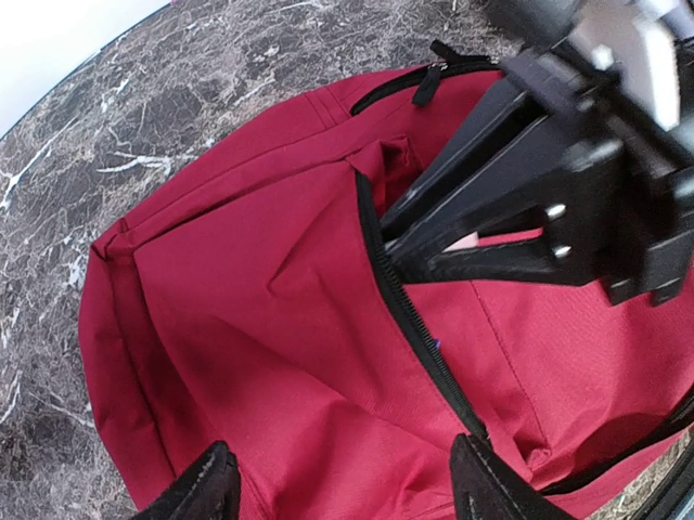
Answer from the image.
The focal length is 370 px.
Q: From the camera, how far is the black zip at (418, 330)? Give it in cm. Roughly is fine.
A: 15 cm
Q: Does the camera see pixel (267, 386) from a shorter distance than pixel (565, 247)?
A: no
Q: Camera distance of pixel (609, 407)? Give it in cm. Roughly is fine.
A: 19 cm
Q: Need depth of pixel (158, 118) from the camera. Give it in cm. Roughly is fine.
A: 29 cm
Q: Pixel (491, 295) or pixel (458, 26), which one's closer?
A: pixel (491, 295)
